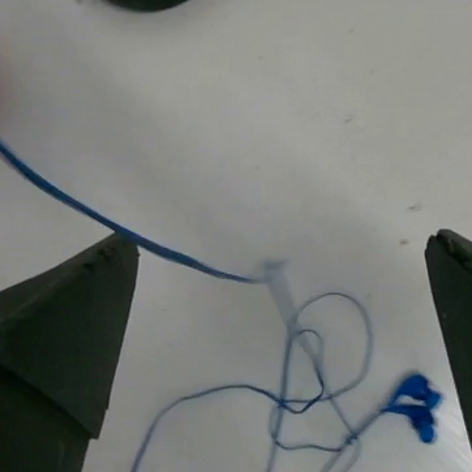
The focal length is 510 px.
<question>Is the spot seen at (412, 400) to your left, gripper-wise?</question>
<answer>no</answer>
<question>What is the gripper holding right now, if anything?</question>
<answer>The gripper isn't holding anything; its fingers are open.</answer>
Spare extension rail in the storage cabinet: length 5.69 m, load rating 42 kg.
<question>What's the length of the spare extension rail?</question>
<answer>The spare extension rail is 5.69 m long.</answer>
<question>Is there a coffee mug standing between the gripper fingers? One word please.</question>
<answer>No</answer>
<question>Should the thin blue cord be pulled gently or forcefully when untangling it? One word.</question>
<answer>Gently</answer>
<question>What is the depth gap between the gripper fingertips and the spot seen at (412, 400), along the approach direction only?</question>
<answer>2.5 centimetres along the approach axis.</answer>
